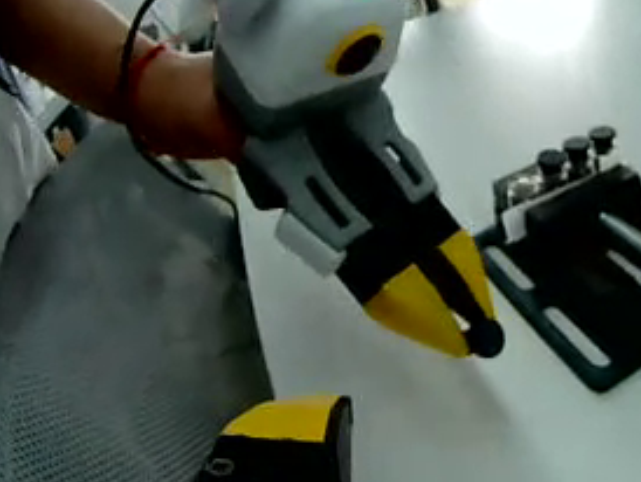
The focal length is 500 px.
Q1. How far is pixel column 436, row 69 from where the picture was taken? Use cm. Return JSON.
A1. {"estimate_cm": 64.1}

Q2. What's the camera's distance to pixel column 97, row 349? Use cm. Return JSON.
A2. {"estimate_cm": 26.6}

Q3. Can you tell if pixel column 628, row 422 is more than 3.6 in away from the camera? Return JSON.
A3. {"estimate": true}

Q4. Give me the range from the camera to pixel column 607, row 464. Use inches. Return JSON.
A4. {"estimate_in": 7.5}

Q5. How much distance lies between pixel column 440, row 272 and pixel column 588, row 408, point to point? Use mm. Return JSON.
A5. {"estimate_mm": 105}

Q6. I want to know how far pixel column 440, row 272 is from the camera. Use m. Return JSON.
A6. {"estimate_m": 0.223}

